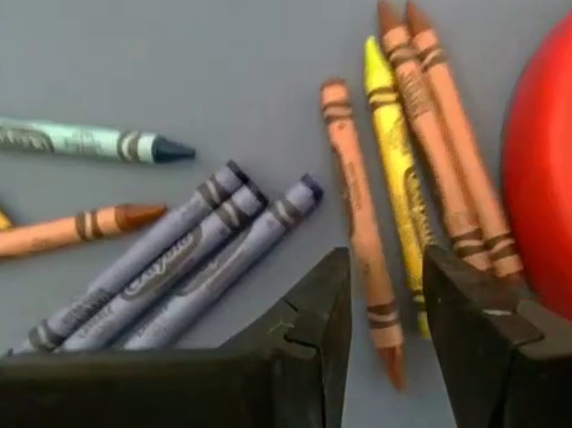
the orange-brown crayon near column 95, row 223 left/right of gripper: Left
hand lateral shift for the brown crayon near column 337, row 109: 1.3 cm left
jaw tips to the brown crayon near column 337, row 109 forward along the gripper's axis: 2.9 cm
TCP to the yellow crayon near column 415, row 233 along tool axis: 1.1 cm
